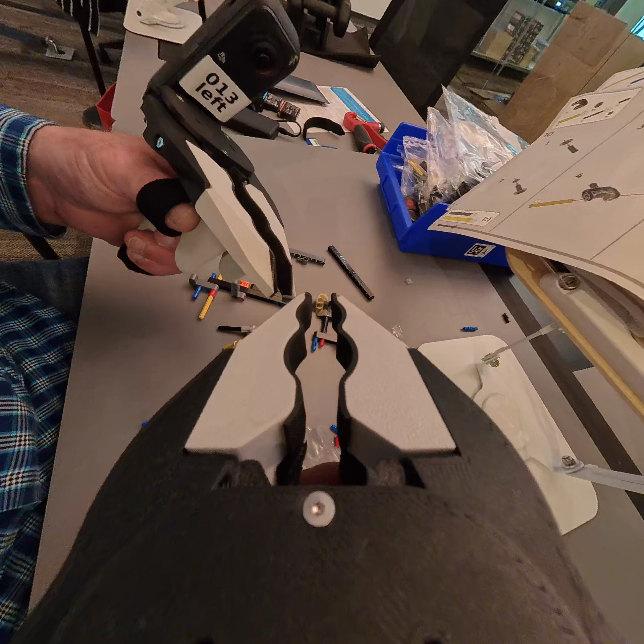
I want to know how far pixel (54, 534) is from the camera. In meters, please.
The depth is 0.189 m.
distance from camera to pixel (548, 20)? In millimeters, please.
About 3721 mm.
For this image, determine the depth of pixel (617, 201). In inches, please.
Somewhere near 7.1 in.
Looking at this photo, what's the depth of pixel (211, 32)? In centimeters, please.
The camera is 16.3 cm from pixel (211, 32).
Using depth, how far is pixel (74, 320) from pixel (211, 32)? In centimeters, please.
The distance is about 28.1 cm.
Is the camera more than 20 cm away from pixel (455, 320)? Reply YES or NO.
YES.
